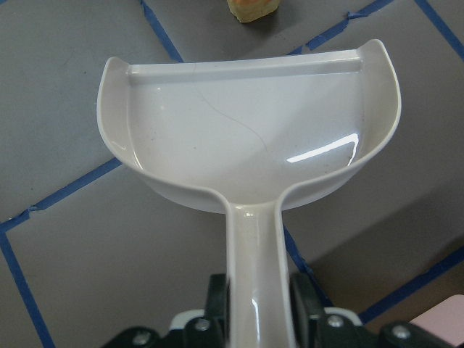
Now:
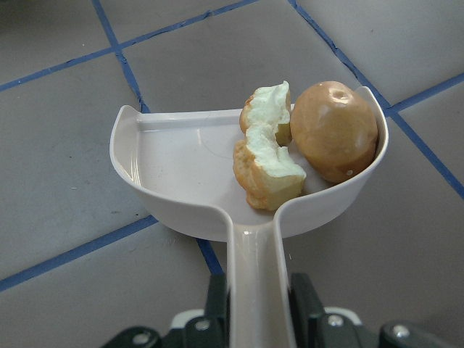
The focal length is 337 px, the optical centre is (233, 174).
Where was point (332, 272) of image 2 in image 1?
hidden
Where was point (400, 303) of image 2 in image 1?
[406, 182]
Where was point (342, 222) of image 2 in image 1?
hidden
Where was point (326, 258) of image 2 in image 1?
hidden
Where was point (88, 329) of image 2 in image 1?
[138, 225]
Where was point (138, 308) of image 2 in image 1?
[176, 205]
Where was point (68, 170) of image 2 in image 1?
[86, 85]
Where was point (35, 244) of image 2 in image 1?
[73, 159]
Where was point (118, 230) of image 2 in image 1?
hidden
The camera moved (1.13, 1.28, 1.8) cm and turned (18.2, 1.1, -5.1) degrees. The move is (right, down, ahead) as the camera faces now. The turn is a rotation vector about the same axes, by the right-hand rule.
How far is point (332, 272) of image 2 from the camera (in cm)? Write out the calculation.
Same point in image 1: hidden, so can't triangulate
Estimated depth ~ 28.1 cm
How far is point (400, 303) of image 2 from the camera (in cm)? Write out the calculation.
Same point in image 1: (406, 182)
Lens distortion: small
Without the rotation = (406, 182) rotated by (-18.2, -1.1, 5.1) degrees = (403, 310)
Parallax in y = 310 - 303 = 7 px, too small to triangulate
Estimated depth ~ 26.8 cm
